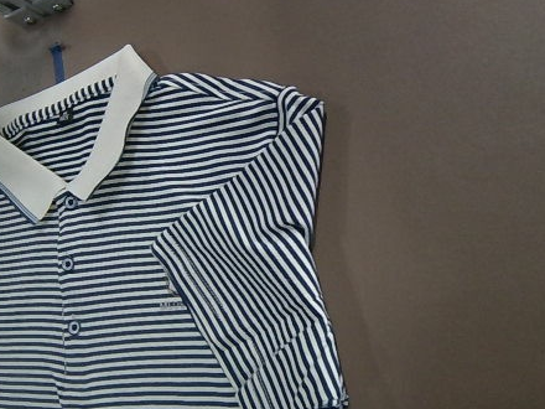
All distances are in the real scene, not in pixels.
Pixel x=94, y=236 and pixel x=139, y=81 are 0.126 meters apart.
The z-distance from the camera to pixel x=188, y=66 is 0.444 meters.
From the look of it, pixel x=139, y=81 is 0.445 meters from the camera.
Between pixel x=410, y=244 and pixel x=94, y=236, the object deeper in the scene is pixel x=94, y=236.
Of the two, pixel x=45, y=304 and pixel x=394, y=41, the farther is pixel x=45, y=304.
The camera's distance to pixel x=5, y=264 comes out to 0.493 meters.
